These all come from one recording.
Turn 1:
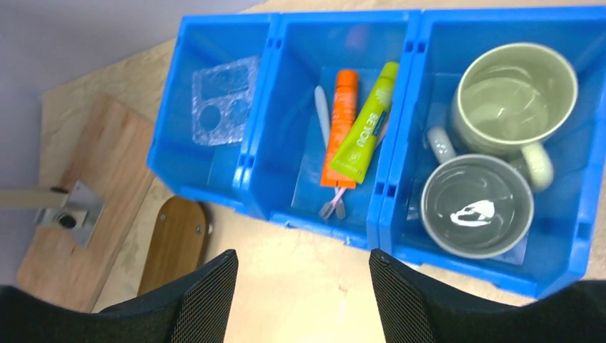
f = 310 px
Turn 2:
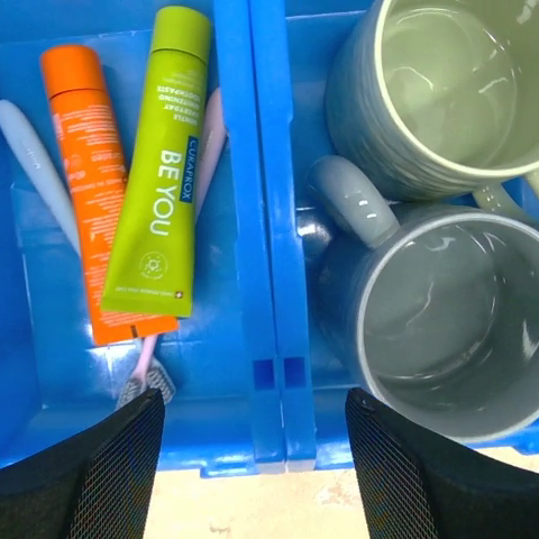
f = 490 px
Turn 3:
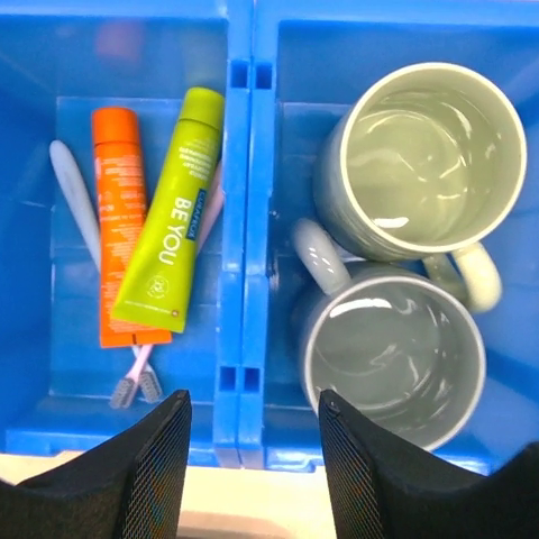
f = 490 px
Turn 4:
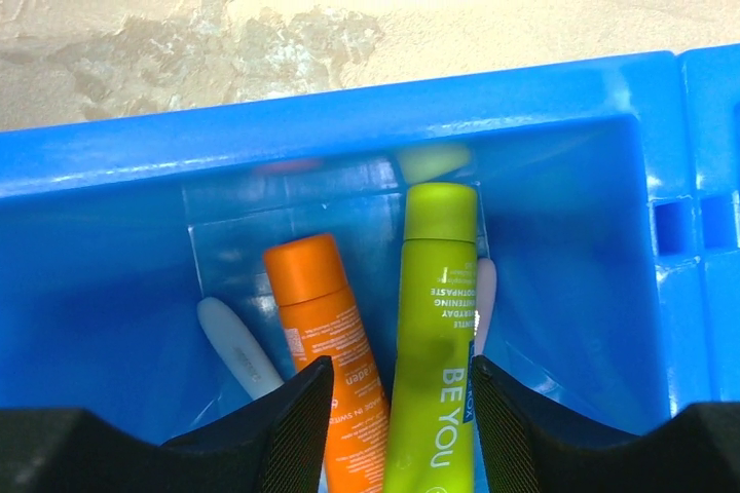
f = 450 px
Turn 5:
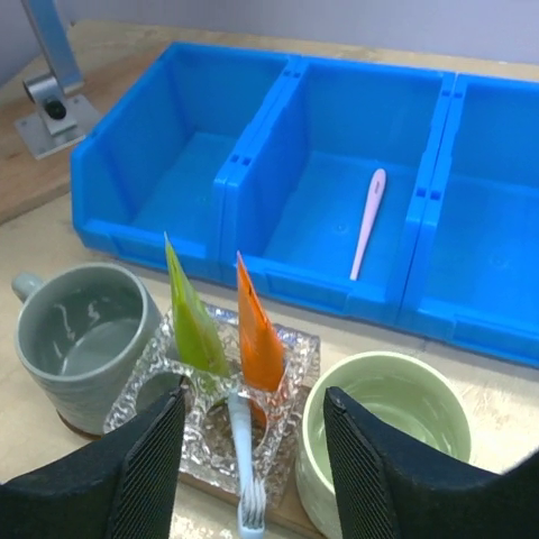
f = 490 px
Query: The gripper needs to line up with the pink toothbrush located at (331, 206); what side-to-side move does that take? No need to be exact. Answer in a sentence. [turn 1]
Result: It comes to 3cm right.
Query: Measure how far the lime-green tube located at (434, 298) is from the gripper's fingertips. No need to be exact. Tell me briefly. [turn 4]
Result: About 3cm from the lime-green tube located at (434, 298).
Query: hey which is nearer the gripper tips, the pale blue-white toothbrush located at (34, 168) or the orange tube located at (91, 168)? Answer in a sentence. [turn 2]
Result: The orange tube sits closer.
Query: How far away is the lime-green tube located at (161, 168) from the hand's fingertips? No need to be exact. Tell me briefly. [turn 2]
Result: Something like 13cm.
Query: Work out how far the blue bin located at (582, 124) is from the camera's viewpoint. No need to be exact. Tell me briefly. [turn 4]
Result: Somewhere near 9cm.
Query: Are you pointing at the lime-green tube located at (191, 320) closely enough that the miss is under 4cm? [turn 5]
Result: No.
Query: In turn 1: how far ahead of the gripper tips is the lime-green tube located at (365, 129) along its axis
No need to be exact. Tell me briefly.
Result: Roughly 23cm.
